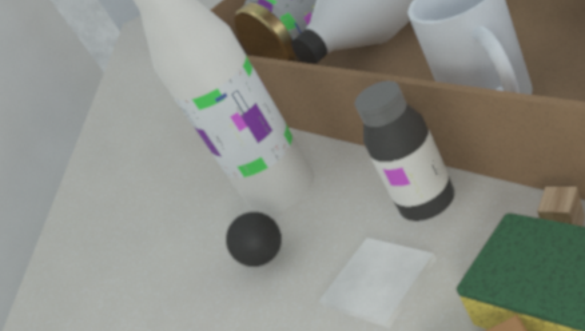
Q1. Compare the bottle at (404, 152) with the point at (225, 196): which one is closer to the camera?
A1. The bottle at (404, 152).

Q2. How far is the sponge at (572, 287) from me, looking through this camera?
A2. 33.9cm.

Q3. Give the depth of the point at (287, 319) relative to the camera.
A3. 46.8cm.

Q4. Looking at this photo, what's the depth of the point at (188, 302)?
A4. 53.1cm.

